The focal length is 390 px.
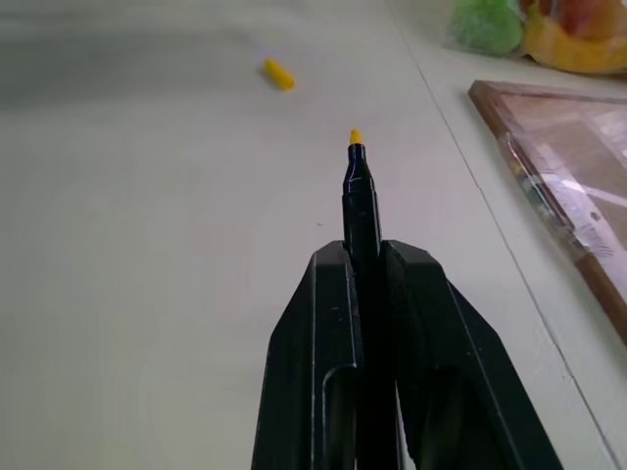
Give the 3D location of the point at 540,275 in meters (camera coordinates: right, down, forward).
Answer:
(0.167, 0.030, 0.277)

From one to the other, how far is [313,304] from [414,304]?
0.69 inches

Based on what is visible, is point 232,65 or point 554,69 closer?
point 232,65

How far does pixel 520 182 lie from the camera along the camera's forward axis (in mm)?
333

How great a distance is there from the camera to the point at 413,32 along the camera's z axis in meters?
0.485

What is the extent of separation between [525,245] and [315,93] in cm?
22.3

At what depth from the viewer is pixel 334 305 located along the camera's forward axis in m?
0.067

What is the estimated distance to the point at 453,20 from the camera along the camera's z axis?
1.395 ft

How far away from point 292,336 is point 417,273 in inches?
1.06

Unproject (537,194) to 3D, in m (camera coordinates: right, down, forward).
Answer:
(0.191, -0.034, 0.320)

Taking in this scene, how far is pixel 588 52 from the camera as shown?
0.444 m

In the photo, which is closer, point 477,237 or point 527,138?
point 477,237

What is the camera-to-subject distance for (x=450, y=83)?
42.1 cm

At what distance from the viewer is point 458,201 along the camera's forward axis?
0.310 metres

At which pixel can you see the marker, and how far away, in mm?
[361, 201], 100 mm

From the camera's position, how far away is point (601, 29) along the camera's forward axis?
42.6 cm

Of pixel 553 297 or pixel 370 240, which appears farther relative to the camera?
pixel 553 297

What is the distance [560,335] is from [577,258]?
71 mm
